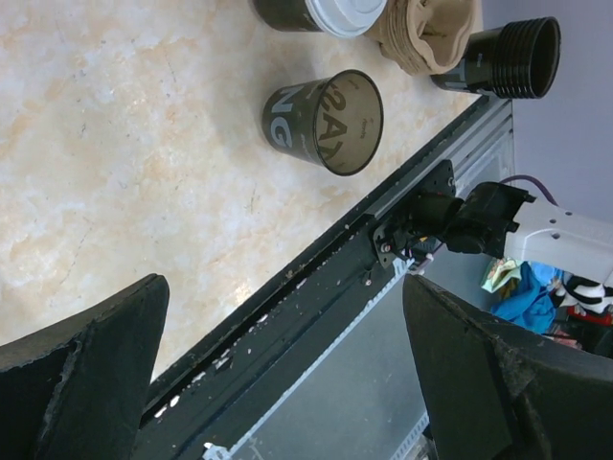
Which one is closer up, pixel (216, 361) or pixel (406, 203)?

pixel (216, 361)

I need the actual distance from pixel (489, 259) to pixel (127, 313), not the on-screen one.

85.0 cm

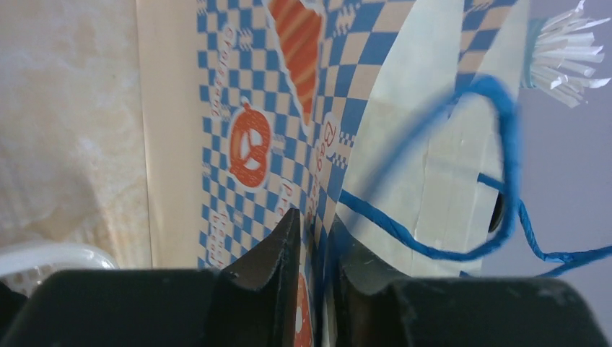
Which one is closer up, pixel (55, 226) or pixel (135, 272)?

pixel (135, 272)

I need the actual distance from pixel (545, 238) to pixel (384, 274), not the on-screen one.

84.9 cm

